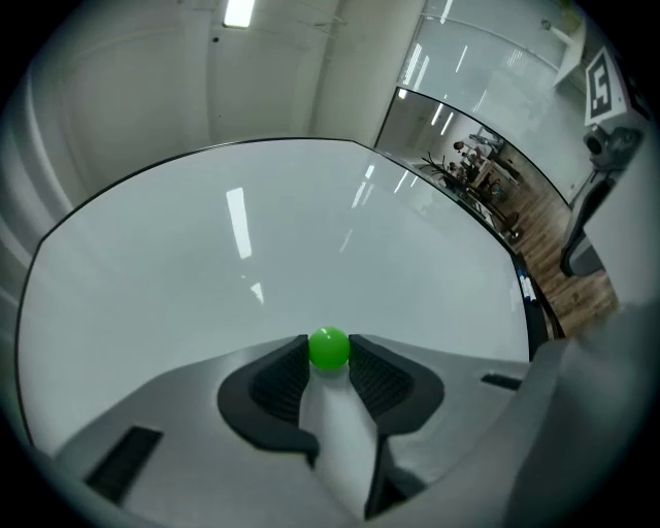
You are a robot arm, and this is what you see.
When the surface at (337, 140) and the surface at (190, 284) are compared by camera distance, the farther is the surface at (337, 140).
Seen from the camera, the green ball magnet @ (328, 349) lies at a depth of 99 millimetres.
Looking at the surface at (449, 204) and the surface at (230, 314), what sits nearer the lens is the surface at (230, 314).
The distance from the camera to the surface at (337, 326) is 132 millimetres.
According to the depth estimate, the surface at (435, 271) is 207 millimetres from the camera.
